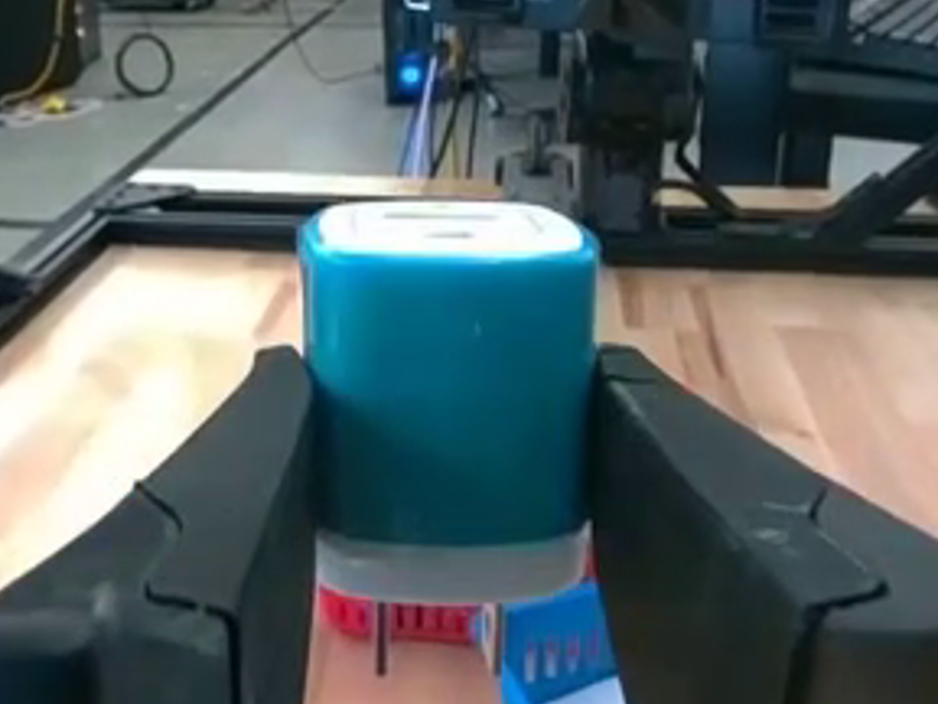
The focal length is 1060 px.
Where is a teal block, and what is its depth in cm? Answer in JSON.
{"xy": [447, 389], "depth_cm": 9.5}
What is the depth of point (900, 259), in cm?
67.8
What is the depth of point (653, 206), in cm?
70.9
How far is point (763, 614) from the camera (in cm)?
6.5
